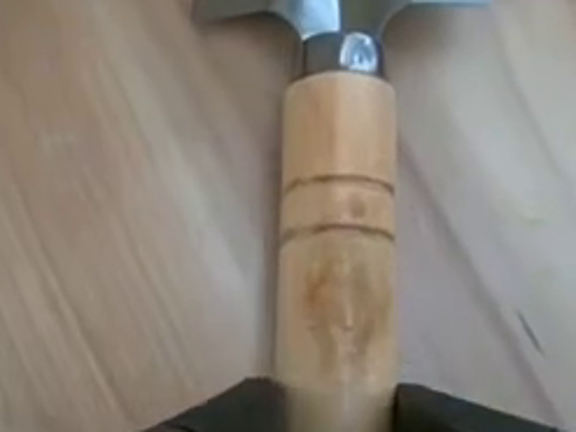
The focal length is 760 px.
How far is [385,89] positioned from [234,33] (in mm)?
23

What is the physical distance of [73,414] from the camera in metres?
0.091

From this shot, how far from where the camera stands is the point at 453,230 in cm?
10.5

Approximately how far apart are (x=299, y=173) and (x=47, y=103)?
0.035 m

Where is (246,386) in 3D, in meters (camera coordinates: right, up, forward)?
(-0.005, -0.020, 0.089)

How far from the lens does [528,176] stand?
109 millimetres

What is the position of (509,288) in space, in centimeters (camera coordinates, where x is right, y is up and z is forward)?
(3.0, -1.0, 10.4)

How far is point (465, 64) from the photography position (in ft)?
0.366

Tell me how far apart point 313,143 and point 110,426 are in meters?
0.044

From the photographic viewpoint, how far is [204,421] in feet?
0.239

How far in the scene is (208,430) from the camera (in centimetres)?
6.8

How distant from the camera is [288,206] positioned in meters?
0.100

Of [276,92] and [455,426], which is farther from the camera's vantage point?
[276,92]

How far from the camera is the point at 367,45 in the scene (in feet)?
0.348

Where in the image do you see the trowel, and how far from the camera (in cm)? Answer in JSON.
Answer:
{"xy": [336, 216], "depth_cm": 9.6}

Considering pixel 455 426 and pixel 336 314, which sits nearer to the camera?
pixel 455 426
